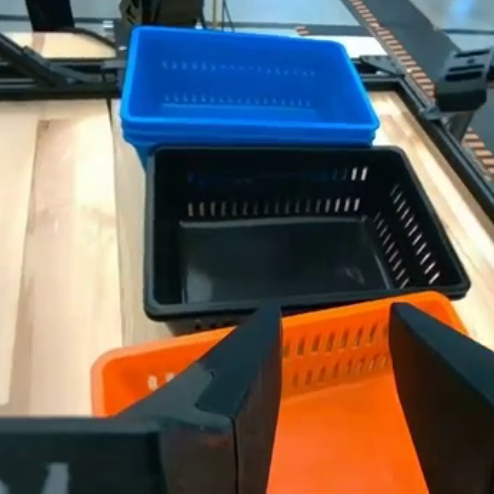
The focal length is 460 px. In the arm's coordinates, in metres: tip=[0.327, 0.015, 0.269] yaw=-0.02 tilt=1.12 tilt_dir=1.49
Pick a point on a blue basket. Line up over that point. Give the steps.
Blue basket: pixel (223, 87)
Going straight down, the gripper lands: below the image
Error right in the image ~ -0.059 m
Error up in the image ~ 0.280 m
Image right, in the arm's axes = (cos(yaw), sin(yaw)) = (cos(-0.02), sin(-0.02)) = (1.000, -0.020)
Image up, in the arm's axes = (-sin(yaw), cos(yaw)) = (0.020, 1.000)
Move = error right * image right + error up * image up = -0.059 * (1.000, -0.020) + 0.280 * (0.020, 1.000) = (-0.053, 0.281) m
New position = tip + move = (0.327, 0.015) + (-0.053, 0.281) = (0.274, 0.296) m
Distance to move = sqrt((-0.053)**2 + 0.281**2) = 0.286 m
Lined up before the move (within 0.02 m)? 0.286 >= 0.02, so no
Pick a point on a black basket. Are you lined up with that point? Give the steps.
Black basket: pixel (293, 227)
Going straight down, the gripper lands: below the image
Error right in the image ~ 0.004 m
Error up in the image ~ 0.164 m
Image right, in the arm's axes = (cos(yaw), sin(yaw)) = (cos(-0.02), sin(-0.02)) = (1.000, -0.020)
Image up, in the arm's axes = (-sin(yaw), cos(yaw)) = (0.020, 1.000)
Move = error right * image right + error up * image up = 0.004 * (1.000, -0.020) + 0.164 * (0.020, 1.000) = (0.007, 0.164) m
New position = tip + move = (0.327, 0.015) + (0.007, 0.164) = (0.334, 0.179) m
Distance to move = sqrt(0.007**2 + 0.164**2) = 0.164 m
Lined up (within 0.02 m)? 0.164 >= 0.02, so no
